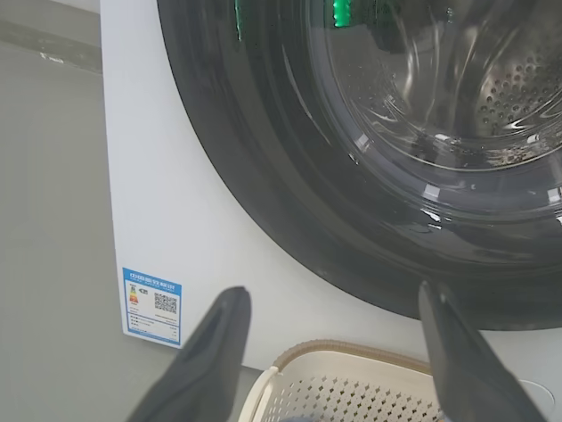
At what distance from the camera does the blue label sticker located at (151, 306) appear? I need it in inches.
approximately 20.9 inches
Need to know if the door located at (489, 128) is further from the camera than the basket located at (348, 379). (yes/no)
no
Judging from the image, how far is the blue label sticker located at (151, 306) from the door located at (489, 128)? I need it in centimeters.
approximately 41.3 centimeters
